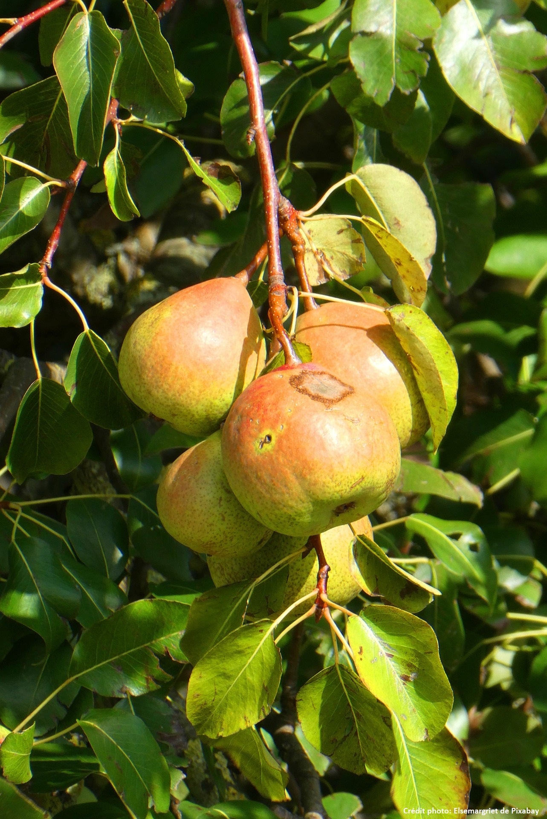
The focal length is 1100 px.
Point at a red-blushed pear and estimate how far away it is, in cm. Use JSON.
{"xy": [309, 451], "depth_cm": 39.2}
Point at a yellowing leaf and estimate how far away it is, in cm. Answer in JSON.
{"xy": [428, 364], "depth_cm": 43.8}
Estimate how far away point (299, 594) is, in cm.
45.9
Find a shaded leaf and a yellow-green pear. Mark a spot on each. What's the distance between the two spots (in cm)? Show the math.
Shaded leaf: pixel (86, 79), depth ≈ 46.9 cm
Yellow-green pear: pixel (297, 567), depth ≈ 45.9 cm
Gap across the image ≈ 22.6 cm
Depth gap = 46.9 − 45.9 = 1.0 cm
Total distance = √(gap across the image² + depth gap²) = √(22.6² + 1.0²) = 22.6 cm
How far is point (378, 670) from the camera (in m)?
0.421
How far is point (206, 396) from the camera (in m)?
0.447
